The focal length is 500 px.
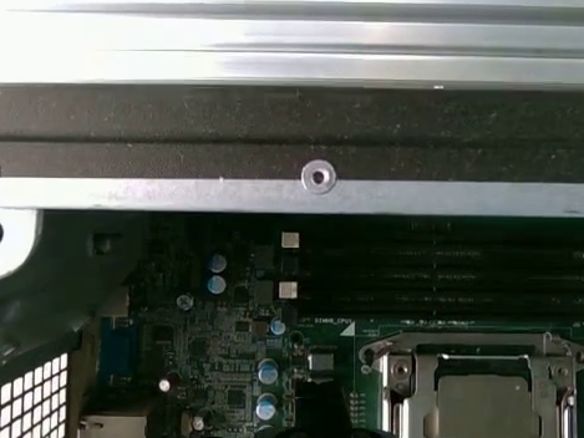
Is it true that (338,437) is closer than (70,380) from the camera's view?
Yes

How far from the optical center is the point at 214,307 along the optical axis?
0.219m

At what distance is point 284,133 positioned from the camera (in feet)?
0.234

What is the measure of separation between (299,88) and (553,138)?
0.038 meters

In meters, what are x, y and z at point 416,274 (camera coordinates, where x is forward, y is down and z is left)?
(0.219, 0.024, -0.055)

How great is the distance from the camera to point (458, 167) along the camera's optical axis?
0.073m

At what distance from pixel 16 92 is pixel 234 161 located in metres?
0.034

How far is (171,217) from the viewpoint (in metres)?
0.221

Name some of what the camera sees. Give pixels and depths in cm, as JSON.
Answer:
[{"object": "cpu", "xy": [489, 407], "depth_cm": 21.1}, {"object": "cover", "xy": [395, 377], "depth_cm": 21.3}, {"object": "case wall", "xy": [284, 137], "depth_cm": 7.1}]

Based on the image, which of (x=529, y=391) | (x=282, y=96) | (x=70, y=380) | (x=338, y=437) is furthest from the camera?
(x=529, y=391)

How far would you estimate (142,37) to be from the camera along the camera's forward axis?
9.92 inches

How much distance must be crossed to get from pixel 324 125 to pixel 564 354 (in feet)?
0.655

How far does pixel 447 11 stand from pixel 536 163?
0.210m

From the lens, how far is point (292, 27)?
25.1 centimetres

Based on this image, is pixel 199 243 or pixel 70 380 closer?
pixel 70 380

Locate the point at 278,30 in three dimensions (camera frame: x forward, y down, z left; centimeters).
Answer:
(25.1, -9.7, 0.7)

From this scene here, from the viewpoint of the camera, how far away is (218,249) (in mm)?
220

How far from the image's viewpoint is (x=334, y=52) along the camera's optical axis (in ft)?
0.827
